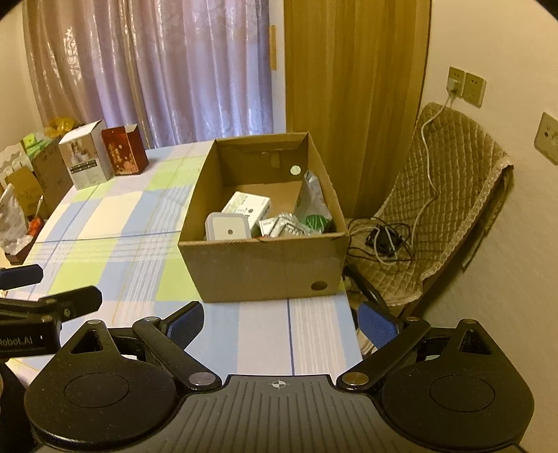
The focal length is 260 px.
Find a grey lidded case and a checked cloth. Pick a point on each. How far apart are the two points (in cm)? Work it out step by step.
Grey lidded case: at (227, 228), depth ≈ 36.2 cm
Checked cloth: at (115, 223), depth ≈ 54.0 cm
Difference in the image plane ≈ 31.9 cm
Depth difference = 54.0 − 36.2 = 17.8 cm
Distance = √(difference in the image plane² + depth difference²) = √(31.9² + 17.8²) = 36.5 cm
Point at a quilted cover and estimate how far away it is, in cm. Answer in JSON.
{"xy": [443, 194], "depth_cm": 63.0}
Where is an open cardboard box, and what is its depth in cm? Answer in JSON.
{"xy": [258, 268], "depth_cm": 33.3}
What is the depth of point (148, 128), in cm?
146.1
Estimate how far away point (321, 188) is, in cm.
43.0
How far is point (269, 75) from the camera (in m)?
1.340
